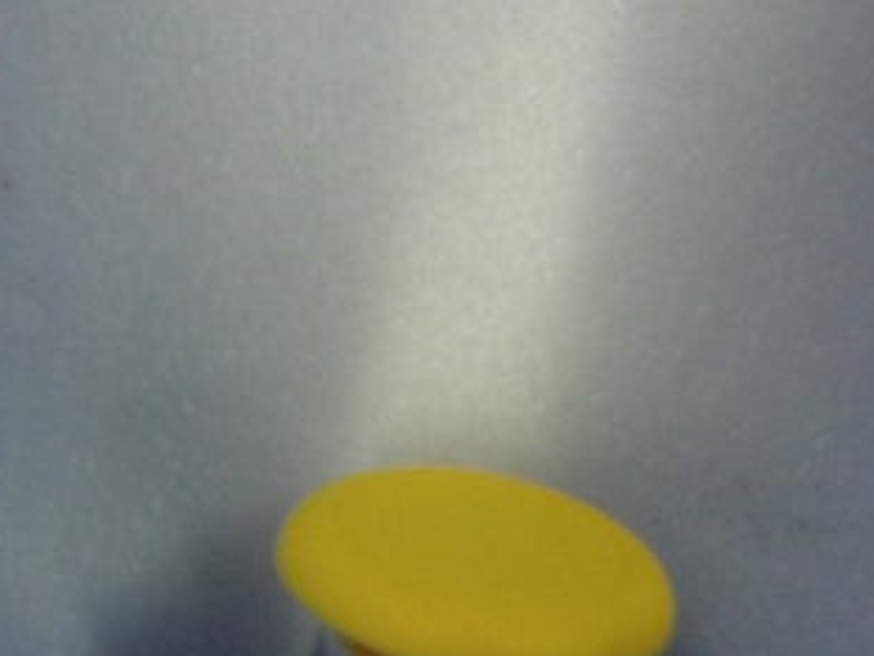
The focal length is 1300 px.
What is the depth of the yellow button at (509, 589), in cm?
13.0
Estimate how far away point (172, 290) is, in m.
0.146
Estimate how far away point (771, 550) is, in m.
0.153
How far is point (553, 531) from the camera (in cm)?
13.8
